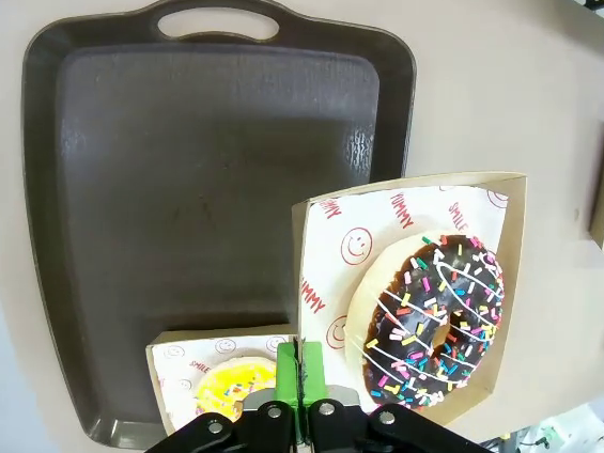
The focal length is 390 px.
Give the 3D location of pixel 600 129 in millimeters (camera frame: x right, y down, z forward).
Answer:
(346, -118, 348)

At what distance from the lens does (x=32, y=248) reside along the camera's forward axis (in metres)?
0.256

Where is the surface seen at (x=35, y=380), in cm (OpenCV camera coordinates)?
(-27.2, 15.2, 30.6)

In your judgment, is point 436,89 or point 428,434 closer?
point 428,434

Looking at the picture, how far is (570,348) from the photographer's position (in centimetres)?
45.3

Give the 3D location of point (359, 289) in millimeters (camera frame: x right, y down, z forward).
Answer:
(22, 24, 148)

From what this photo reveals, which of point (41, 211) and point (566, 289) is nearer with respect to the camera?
point (41, 211)

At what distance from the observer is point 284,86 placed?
277 mm

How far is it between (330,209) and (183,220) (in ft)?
0.603

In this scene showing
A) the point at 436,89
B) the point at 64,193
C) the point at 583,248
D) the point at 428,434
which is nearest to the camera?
the point at 428,434

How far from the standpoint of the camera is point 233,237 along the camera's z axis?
0.304 m

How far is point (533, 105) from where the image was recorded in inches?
12.68

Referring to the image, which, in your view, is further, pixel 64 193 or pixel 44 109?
pixel 64 193

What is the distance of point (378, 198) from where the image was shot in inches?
5.84

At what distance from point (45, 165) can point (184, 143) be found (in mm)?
113

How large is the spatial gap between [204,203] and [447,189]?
18.9 cm

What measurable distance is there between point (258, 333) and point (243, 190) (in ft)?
0.397

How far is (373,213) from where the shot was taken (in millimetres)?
148

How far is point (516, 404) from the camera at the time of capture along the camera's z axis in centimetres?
46.2

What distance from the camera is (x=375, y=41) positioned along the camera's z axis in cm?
26.2

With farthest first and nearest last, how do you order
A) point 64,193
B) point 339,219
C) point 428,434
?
point 64,193 → point 339,219 → point 428,434

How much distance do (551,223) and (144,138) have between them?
0.410 metres

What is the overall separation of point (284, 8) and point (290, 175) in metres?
0.126
